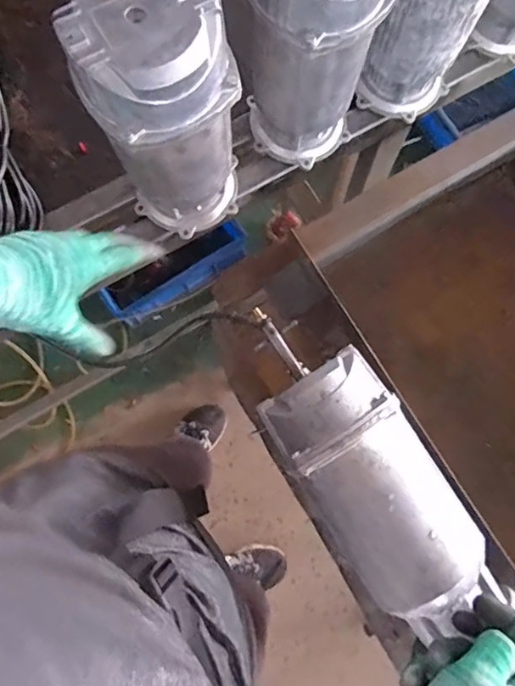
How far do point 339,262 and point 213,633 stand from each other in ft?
1.81

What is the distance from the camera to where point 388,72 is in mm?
615

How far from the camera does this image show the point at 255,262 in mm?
658

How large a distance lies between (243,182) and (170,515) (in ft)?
1.34

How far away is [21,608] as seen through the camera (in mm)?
284

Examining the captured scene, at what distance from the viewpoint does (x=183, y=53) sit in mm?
368

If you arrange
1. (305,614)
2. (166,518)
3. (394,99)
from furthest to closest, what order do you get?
(305,614)
(394,99)
(166,518)

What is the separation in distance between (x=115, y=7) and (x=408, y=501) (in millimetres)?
470

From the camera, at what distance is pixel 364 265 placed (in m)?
0.81

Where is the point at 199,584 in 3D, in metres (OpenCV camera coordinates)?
(-0.044, 0.187, 0.418)

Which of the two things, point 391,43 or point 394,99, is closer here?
point 391,43

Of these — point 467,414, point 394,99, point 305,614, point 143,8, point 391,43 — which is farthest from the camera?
point 305,614

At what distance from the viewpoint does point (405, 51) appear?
56.6cm

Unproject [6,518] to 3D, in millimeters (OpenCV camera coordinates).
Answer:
(-174, 121, 375)

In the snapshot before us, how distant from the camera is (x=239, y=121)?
27.20 inches

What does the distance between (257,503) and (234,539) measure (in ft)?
0.34

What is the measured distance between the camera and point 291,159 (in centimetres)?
67.1

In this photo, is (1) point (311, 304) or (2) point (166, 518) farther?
(1) point (311, 304)

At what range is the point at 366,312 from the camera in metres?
0.83

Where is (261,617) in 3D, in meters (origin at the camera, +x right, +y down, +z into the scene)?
(0.008, 0.388, 0.761)

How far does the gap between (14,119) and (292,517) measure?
1095 mm

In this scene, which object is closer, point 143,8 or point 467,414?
point 143,8
